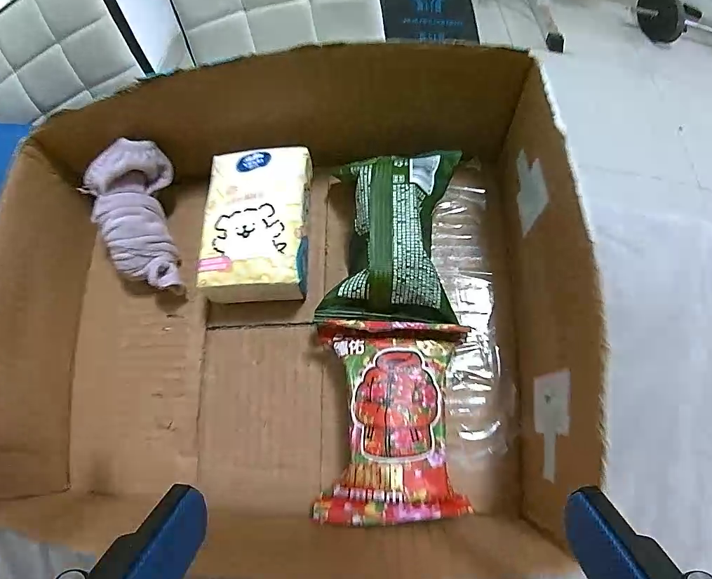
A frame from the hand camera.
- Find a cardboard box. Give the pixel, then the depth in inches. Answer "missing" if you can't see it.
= x=556, y=282, 7.3 inches
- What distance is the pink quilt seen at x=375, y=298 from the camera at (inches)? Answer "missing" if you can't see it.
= missing
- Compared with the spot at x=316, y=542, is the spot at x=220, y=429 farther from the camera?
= Yes
